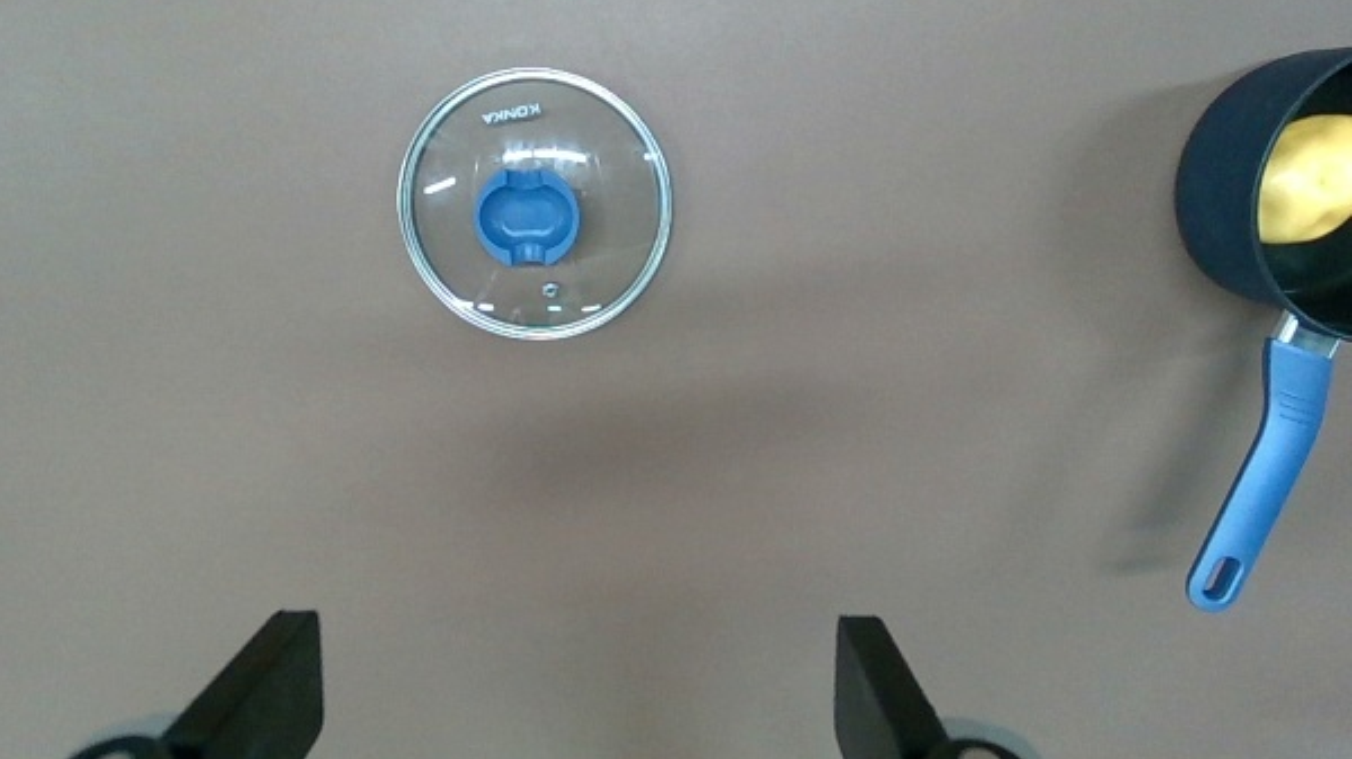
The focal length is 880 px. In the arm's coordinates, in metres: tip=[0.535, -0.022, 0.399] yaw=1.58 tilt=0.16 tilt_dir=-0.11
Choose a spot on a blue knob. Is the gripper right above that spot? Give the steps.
Blue knob: at (528, 212)
Going straight down, the gripper lands at: (633, 245)
Error right in the picture ≈ -0.059 m
Error up in the picture ≈ 0.030 m
Picture right, in the arm's axes = (cos(yaw), sin(yaw)) = (cos(1.58), sin(1.58)) = (-0.009, 1.000)
Picture up, in the arm's axes = (-sin(yaw), cos(yaw)) = (-1.000, -0.009)
Move = error right × picture right + error up × picture up = -0.059 × (-0.009, 1.000) + 0.030 × (-1.000, -0.009) = (-0.029, -0.059) m
Target = tip + move = (0.535, -0.022) + (-0.029, -0.059) = (0.506, -0.081) m
Length of the move = √((-0.029)² + (-0.059)²) = 0.066 m
Lined up (within 0.02 m)? 0.066 ≥ 0.02, so no
